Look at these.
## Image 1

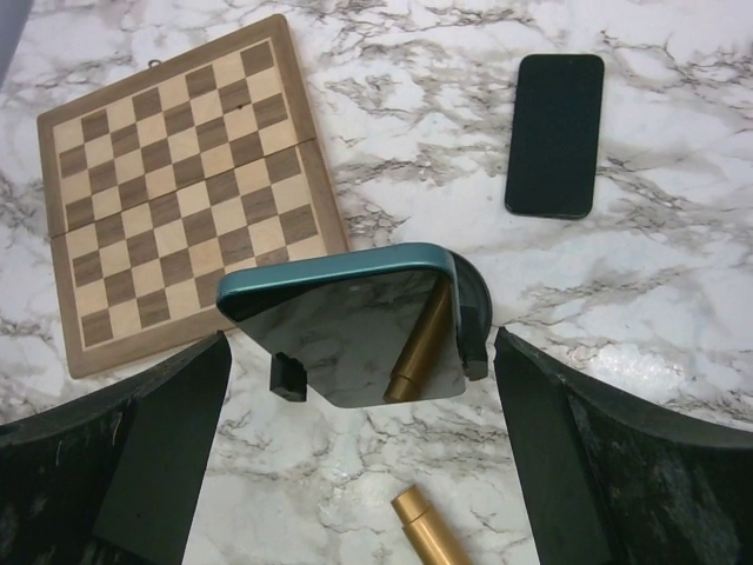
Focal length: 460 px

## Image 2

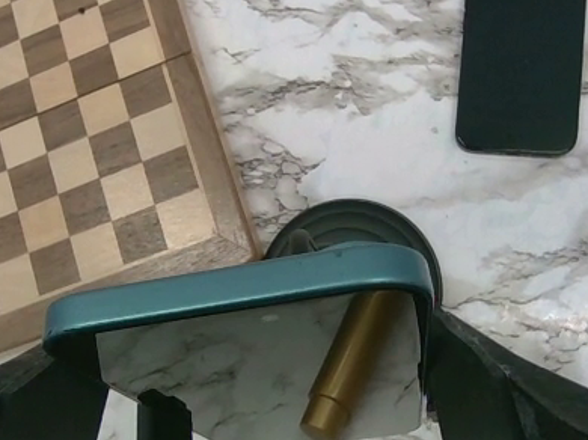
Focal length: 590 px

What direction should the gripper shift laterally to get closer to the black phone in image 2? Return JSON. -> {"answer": "right"}
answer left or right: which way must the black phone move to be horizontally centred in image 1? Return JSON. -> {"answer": "left"}
